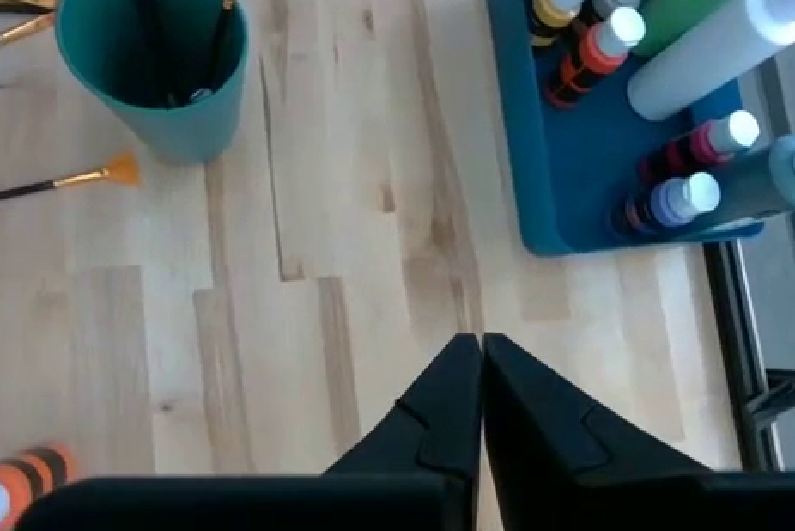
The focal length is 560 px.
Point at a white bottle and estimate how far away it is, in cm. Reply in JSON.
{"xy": [756, 24], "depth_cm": 36.4}
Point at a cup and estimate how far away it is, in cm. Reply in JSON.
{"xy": [188, 133], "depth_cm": 30.6}
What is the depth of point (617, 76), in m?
0.492
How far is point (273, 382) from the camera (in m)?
0.377
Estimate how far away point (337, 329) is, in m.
0.394
